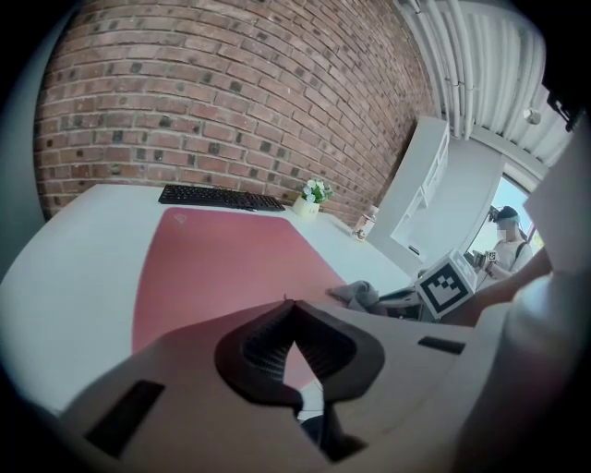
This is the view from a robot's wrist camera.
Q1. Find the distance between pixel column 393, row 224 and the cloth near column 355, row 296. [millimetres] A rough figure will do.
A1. 1116 mm

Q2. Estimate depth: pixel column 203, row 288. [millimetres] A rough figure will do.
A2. 180 mm

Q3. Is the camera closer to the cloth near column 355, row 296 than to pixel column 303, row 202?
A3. Yes

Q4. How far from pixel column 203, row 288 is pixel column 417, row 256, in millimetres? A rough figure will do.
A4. 1395 mm

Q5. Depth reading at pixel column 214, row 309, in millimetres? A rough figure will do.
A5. 163 mm

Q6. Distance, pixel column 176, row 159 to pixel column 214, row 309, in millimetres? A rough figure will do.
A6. 514 mm

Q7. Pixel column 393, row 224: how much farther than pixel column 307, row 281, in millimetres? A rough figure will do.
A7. 775 mm

